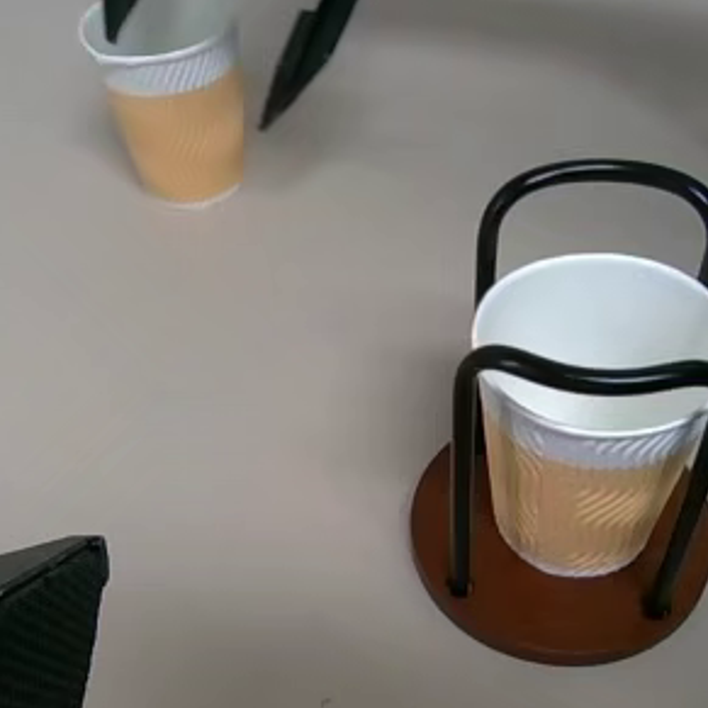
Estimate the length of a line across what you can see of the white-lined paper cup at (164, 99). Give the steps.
Physical size ≈ 6.2 cm
Edges: (114, 120), (238, 69)
Size in pixels = √((238 − 114)² + (120 − 69)²) = 134 px
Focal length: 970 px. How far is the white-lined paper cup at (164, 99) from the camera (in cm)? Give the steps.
Depth = focal length × physical size / size in pixels = 970 × 6.2 / 134 = 44.9 cm
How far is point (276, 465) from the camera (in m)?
0.373
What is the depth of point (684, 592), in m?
0.314
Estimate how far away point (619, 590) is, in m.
0.317
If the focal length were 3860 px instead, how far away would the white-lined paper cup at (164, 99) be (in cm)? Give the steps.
Depth = focal length × physical size / size in pixels = 3860 × 6.2 / 134 = 178.6 cm
